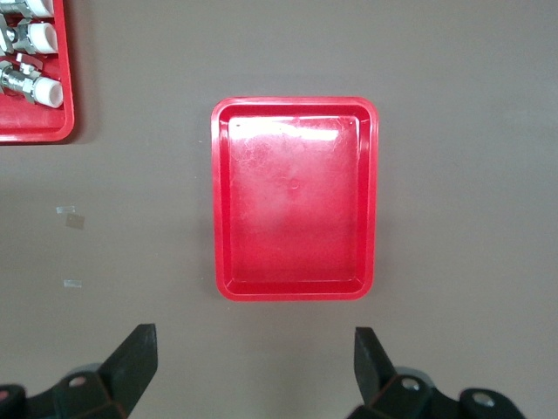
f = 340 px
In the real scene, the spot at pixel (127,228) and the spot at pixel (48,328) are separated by 24.0 centimeters, point to point.
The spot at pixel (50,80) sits 50.9 centimeters from the camera.
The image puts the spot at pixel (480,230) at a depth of 58.4 centimeters.
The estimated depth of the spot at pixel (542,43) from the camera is 54.4 centimeters.
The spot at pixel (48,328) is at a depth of 60.2 centimeters.
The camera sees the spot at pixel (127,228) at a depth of 57.9 centimeters.
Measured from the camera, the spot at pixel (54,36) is 51.5 centimeters away.
